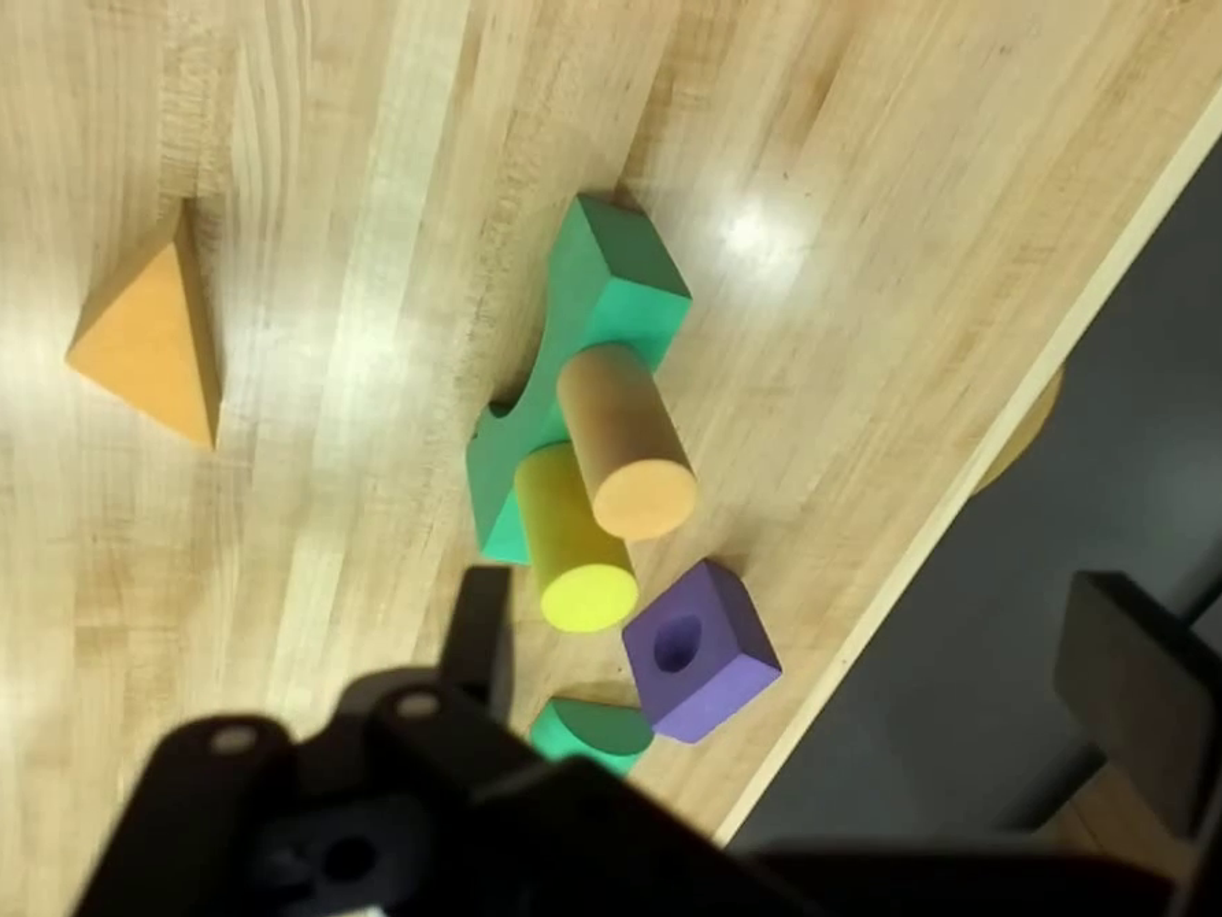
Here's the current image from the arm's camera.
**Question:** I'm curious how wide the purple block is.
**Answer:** Around 8.8 cm

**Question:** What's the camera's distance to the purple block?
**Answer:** Around 55.9 cm

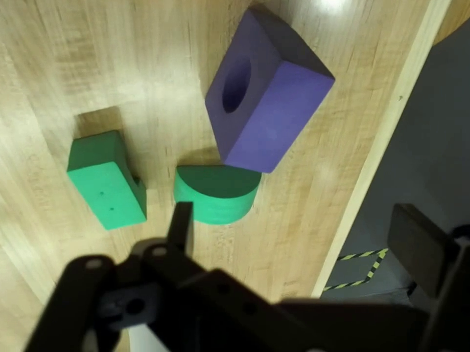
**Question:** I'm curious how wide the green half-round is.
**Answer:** Around 7.4 cm

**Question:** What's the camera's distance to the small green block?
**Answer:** Around 27.7 cm

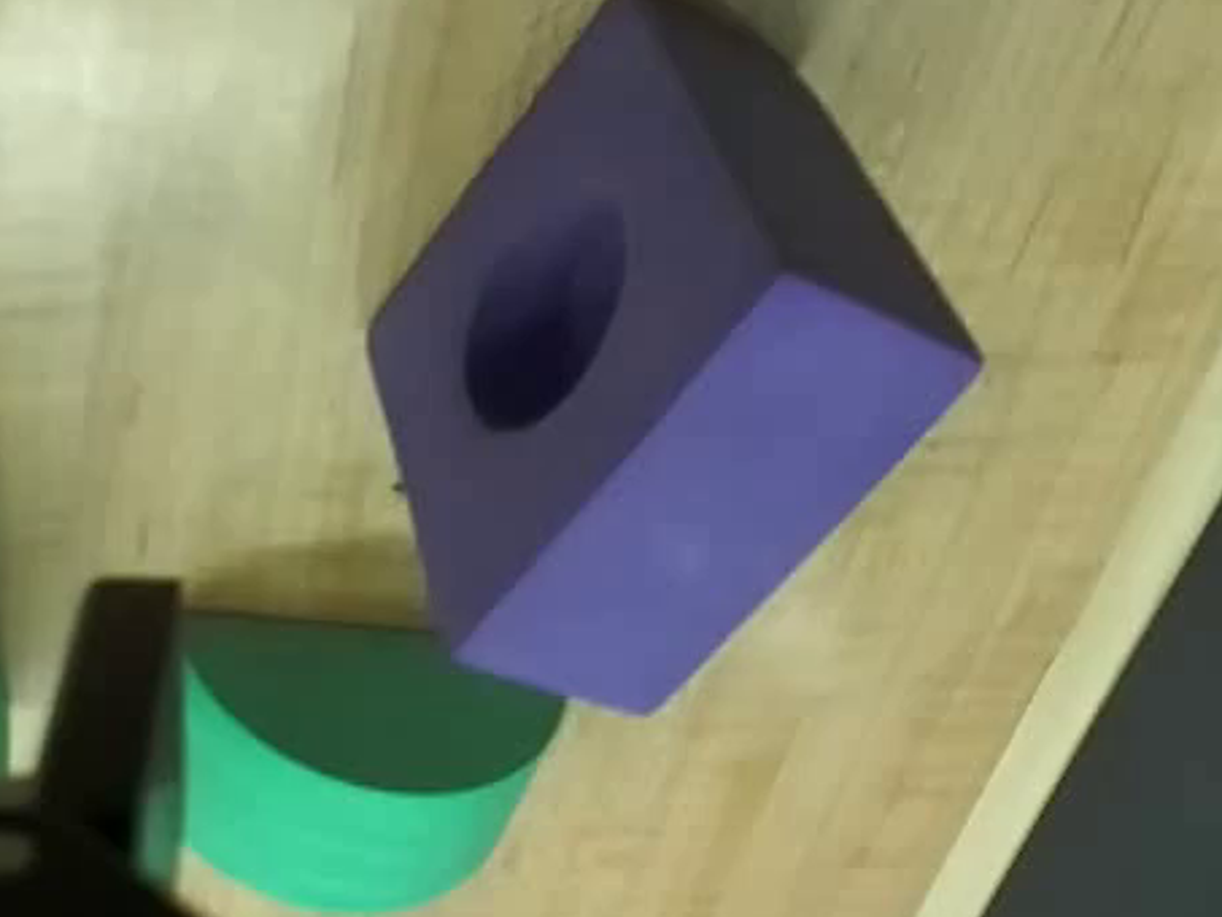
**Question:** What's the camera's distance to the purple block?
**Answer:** Around 26.4 cm

